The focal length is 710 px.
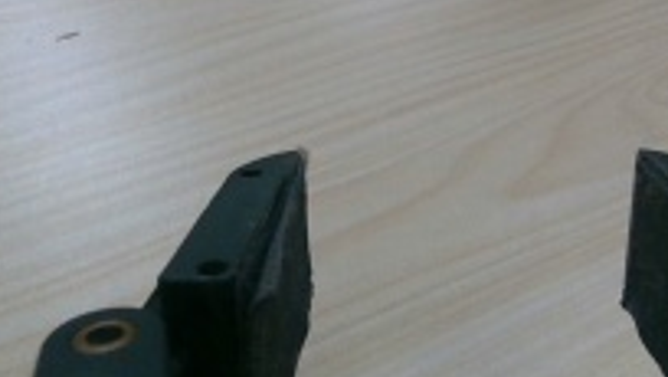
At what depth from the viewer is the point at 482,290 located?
17.9 centimetres

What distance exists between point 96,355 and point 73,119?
181mm

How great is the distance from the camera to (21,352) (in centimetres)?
17.0

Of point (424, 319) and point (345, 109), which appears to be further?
point (345, 109)

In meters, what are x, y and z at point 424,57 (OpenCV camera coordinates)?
(0.034, -0.049, 0.259)

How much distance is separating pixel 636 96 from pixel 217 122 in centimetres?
14.4

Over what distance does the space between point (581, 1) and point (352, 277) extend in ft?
0.591

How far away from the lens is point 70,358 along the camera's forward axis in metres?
0.069

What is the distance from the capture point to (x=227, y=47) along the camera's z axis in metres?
0.265

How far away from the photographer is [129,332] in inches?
2.84

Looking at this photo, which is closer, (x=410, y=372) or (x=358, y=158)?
(x=410, y=372)

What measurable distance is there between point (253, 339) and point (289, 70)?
0.619 feet

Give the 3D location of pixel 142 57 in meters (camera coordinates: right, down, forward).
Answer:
(-0.068, -0.047, 0.262)

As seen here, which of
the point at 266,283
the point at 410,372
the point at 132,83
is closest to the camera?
the point at 266,283

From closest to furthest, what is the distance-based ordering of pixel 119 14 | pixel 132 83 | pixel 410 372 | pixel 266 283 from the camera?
pixel 266 283 → pixel 410 372 → pixel 132 83 → pixel 119 14

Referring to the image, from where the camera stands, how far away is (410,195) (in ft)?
0.673

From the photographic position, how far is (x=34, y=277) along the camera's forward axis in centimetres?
18.6

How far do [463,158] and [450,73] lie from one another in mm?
47

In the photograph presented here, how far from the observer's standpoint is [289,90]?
0.245 meters

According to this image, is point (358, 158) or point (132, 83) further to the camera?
point (132, 83)

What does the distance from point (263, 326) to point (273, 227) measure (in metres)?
0.013

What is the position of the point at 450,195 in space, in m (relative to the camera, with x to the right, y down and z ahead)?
(0.034, 0.002, 0.205)

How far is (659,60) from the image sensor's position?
0.840 ft
